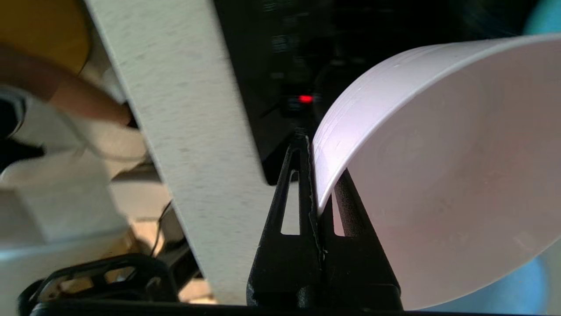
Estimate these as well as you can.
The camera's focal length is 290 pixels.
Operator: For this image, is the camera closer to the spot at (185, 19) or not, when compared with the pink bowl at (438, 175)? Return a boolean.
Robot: false
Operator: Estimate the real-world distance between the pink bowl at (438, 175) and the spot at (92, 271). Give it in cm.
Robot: 39.0
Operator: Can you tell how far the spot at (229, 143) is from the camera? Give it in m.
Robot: 0.276
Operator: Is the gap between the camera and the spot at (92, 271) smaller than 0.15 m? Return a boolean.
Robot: false
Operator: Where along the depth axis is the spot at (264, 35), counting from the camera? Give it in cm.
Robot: 23.9
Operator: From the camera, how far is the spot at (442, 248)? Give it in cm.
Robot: 18.2
